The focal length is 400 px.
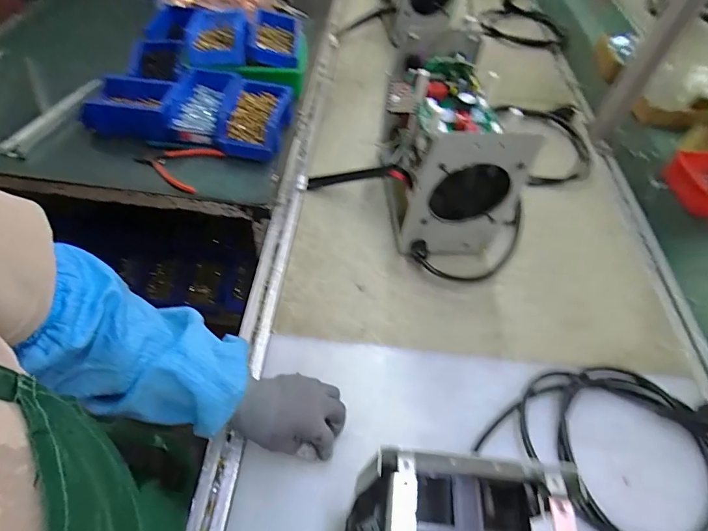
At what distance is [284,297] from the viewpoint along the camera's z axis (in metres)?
0.604

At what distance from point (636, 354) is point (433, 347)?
29.4 centimetres

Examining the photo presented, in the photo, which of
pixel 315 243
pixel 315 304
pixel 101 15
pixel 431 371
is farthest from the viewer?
pixel 101 15

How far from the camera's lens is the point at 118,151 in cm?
74.0

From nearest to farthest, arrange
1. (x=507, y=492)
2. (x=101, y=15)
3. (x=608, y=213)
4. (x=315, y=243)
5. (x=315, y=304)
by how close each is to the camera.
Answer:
(x=507, y=492) < (x=315, y=304) < (x=315, y=243) < (x=608, y=213) < (x=101, y=15)

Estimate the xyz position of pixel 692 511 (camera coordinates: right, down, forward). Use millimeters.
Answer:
(382, 278, 457)

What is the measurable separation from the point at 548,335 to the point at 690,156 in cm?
52.9

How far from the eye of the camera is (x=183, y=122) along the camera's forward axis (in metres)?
0.772

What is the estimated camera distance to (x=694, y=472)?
478mm

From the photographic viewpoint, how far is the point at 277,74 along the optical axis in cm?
84.9

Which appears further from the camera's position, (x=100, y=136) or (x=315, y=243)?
(x=100, y=136)

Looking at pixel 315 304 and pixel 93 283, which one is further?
pixel 315 304

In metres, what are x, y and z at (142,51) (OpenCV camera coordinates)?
(-0.462, -0.467, 0.884)

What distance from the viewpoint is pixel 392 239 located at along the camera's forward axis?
2.191ft

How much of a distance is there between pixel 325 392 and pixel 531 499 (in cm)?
22.8

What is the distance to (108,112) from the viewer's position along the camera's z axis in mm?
727

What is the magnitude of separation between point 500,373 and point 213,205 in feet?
1.730

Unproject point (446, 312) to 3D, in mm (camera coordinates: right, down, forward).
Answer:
(139, 70, 605)

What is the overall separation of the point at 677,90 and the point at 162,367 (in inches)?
45.06

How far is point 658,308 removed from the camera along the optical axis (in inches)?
24.70

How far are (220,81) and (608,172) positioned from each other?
80.7 centimetres

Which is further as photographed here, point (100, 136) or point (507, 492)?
point (100, 136)

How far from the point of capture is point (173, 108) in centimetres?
77.6
